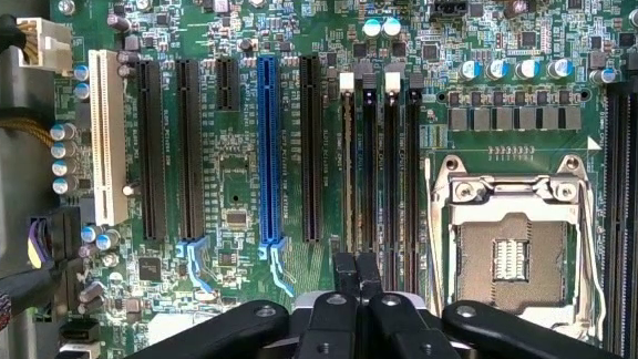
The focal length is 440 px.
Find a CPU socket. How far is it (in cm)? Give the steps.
Position in the image: (508, 254)
Opposite edges: (431, 247), (593, 247)
Span in pixels = 593 - 431 = 162 px
Actual span ≈ 7.5 cm
Depth = focal length × actual span / span in pixels = 440 × 7.5 / 162 = 20.4 cm
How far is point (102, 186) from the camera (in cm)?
21.0
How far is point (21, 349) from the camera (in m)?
0.22
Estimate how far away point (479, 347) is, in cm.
9.7
